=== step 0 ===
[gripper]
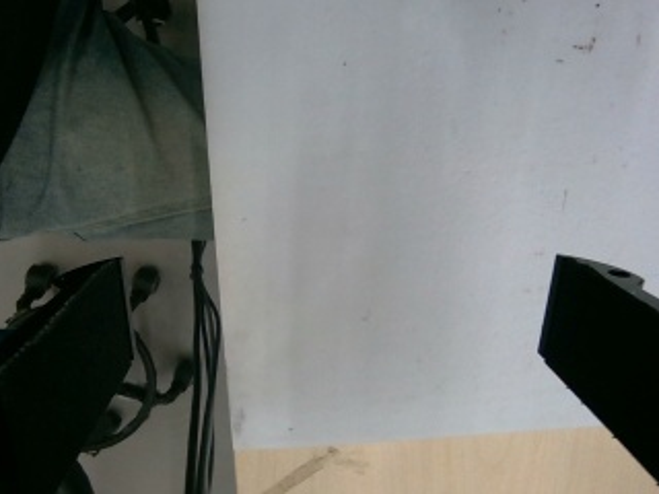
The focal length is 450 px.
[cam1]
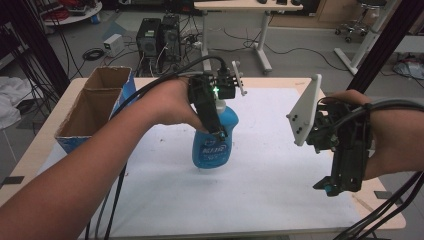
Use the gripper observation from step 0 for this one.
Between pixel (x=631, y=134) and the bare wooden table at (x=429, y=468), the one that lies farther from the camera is the bare wooden table at (x=429, y=468).
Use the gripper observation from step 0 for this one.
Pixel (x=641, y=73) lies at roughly 30.7 cm from the camera.
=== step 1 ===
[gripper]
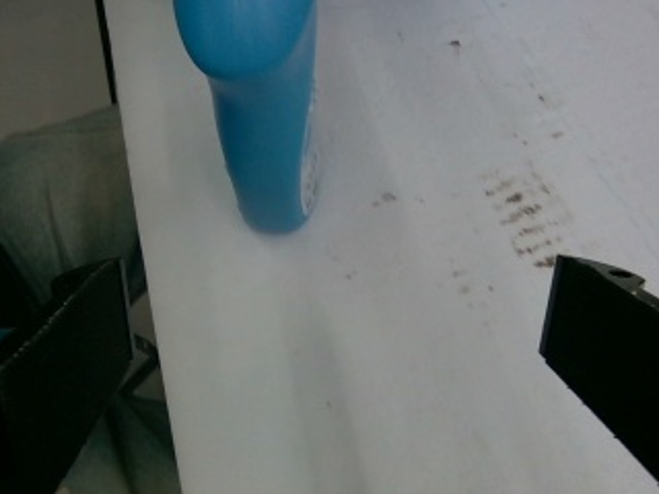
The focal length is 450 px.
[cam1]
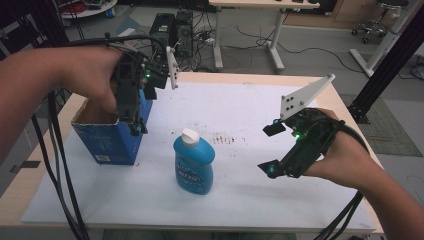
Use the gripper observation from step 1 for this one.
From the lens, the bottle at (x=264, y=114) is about 17.5 cm away.
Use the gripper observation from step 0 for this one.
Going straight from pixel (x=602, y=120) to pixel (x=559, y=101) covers 3.3 cm.
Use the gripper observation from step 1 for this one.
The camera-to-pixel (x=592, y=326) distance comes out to 8.9 cm.
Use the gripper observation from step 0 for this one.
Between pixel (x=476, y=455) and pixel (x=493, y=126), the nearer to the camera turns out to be pixel (x=493, y=126).
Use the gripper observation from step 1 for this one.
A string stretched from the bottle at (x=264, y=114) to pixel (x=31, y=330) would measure 13.1 cm.
